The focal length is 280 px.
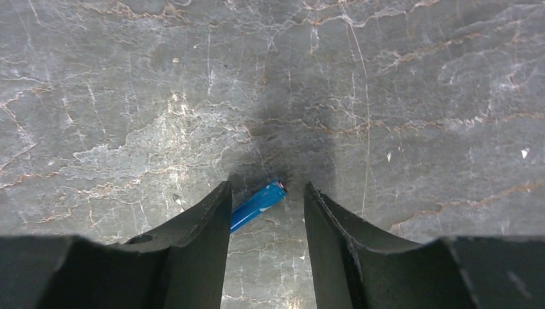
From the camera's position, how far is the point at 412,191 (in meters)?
0.153

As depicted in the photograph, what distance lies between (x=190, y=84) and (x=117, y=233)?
0.317 feet

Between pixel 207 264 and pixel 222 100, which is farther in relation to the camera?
pixel 222 100

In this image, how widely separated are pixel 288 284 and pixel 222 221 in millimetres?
80

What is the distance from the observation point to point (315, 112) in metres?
0.144

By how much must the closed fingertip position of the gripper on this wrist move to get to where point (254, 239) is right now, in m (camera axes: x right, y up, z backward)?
(-0.008, -0.032, -0.012)

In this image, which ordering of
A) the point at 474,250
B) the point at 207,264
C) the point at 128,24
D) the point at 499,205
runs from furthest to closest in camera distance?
the point at 499,205 > the point at 128,24 > the point at 207,264 > the point at 474,250

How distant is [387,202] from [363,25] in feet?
0.308

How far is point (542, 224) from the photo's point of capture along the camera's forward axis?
0.158m

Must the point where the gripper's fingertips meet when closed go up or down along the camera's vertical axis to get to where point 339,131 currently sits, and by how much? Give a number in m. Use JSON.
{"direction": "up", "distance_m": 0.030}

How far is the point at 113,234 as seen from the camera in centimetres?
16.1

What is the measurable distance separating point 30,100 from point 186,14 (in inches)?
3.69

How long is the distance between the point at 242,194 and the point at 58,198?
0.105m

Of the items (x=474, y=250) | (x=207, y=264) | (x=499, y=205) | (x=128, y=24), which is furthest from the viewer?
(x=499, y=205)

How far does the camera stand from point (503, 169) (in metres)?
0.150

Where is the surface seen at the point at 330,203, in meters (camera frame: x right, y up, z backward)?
(0.024, -0.019, -0.110)

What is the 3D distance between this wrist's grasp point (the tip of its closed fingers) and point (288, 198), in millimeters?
14

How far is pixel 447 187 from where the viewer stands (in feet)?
0.501

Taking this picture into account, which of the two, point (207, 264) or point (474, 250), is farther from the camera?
point (207, 264)

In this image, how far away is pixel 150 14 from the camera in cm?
13.3

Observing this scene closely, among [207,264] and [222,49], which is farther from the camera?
[222,49]

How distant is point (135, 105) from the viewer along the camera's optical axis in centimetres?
14.3

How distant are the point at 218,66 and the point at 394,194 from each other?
116 mm

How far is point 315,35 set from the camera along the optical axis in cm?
13.5

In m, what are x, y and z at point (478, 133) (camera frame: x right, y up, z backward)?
(0.110, 0.012, -0.145)

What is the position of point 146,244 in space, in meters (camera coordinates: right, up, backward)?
(-0.031, -0.022, -0.069)

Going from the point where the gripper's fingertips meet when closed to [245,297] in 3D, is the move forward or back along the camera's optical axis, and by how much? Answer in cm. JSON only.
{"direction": "forward", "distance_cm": 2.1}
